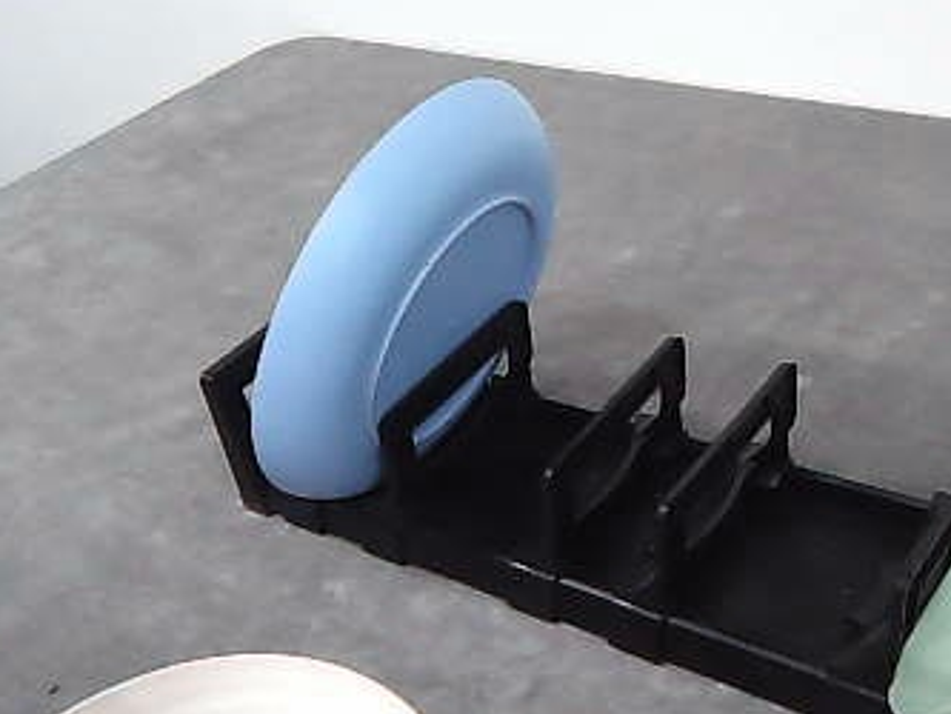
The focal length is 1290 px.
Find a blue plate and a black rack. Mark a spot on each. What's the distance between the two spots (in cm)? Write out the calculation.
Blue plate: pixel (429, 238), depth ≈ 49.1 cm
Black rack: pixel (741, 566), depth ≈ 53.1 cm
Gap across the image ≈ 18.0 cm
Depth gap = 53.1 − 49.1 = 4.0 cm
Straight-line distance = √(gap across the image² + depth gap²) = √(18.0² + 4.0²) = 18.4 cm
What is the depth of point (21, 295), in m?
0.840
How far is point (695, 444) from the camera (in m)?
0.590
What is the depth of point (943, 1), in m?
0.786
